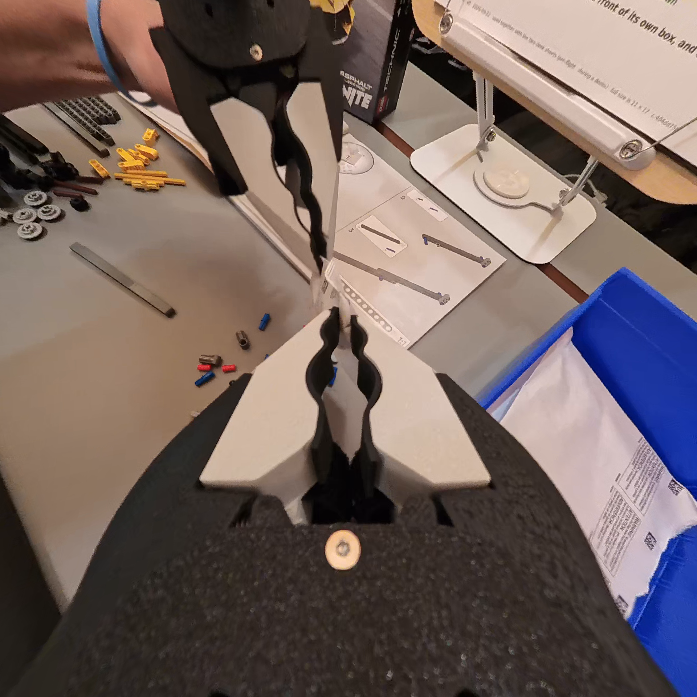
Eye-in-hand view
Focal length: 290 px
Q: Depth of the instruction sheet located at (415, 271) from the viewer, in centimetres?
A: About 31.3cm.
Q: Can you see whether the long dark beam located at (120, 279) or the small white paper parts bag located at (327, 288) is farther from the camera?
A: The more distant is the long dark beam.
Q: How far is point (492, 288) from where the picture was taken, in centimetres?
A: About 32.2cm.
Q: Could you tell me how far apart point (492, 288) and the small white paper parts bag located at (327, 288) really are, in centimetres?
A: It's about 24.2cm.
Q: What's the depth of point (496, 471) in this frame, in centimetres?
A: It's 6.6cm away.
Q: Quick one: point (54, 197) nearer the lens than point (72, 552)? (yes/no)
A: no
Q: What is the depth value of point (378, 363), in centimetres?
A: About 10.0cm from the camera.
